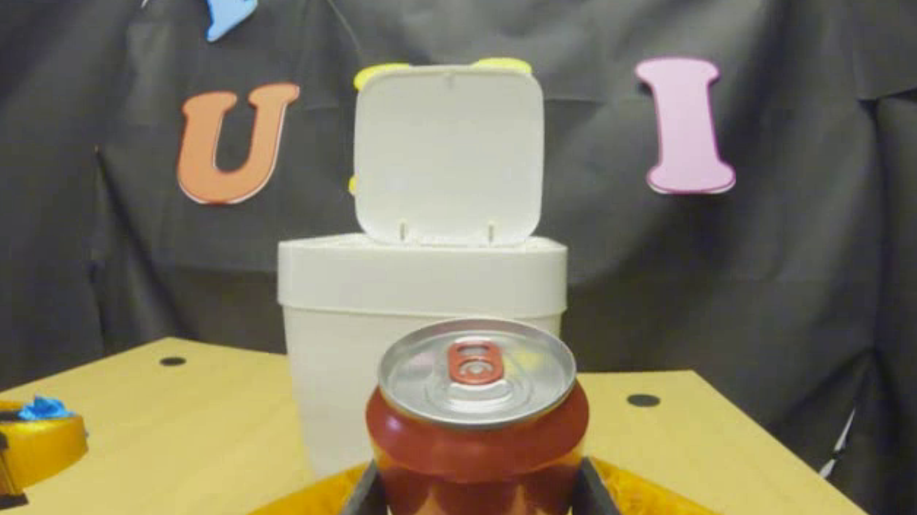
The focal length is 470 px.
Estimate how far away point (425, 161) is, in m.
0.465
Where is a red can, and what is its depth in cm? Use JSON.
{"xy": [475, 403], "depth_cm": 10.8}
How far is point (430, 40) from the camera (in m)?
0.863
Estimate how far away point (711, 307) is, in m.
0.799
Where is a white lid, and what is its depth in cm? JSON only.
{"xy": [450, 118], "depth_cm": 45.4}
